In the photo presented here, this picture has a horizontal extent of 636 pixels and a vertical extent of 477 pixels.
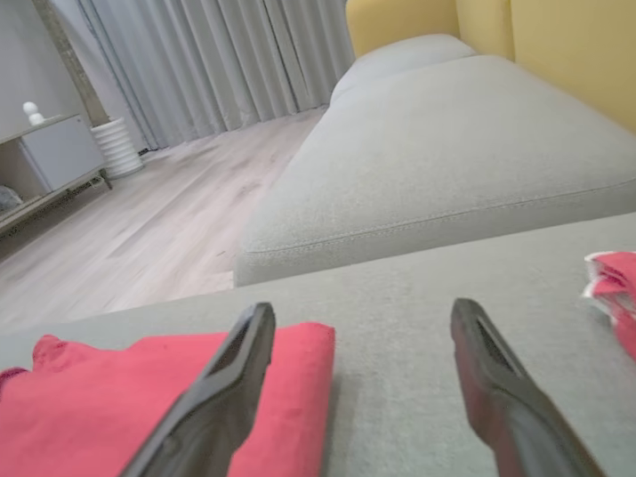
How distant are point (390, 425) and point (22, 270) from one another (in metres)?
2.213

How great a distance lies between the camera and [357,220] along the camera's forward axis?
529 mm

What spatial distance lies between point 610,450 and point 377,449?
0.304ft

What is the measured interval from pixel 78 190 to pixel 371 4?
2.279 metres

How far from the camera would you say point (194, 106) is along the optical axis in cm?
376.1

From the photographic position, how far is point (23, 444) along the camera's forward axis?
7.80 inches

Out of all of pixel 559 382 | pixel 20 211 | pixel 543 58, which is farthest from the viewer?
pixel 20 211

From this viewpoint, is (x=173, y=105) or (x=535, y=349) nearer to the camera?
(x=535, y=349)

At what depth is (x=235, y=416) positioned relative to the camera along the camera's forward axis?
3.18 inches

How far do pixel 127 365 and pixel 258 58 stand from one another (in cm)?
359.9

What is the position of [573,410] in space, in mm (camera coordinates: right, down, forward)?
(108, 72, 170)

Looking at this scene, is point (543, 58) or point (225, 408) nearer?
point (225, 408)

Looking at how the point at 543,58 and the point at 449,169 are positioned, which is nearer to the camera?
the point at 449,169

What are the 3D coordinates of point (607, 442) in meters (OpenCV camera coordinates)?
(0.112, 0.079, 0.153)

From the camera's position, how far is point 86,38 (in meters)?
3.570

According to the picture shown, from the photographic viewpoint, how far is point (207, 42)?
11.594 ft

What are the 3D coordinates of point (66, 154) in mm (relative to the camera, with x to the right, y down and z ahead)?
(-1432, -474, 2674)

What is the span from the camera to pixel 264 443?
0.173m

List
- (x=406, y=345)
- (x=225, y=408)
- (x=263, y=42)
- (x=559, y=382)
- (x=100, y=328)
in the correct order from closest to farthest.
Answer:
(x=225, y=408), (x=559, y=382), (x=406, y=345), (x=100, y=328), (x=263, y=42)

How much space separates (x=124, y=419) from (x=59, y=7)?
3974 millimetres

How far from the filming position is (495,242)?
1.135 ft

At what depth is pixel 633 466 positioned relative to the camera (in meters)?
0.142

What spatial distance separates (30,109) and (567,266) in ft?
10.419
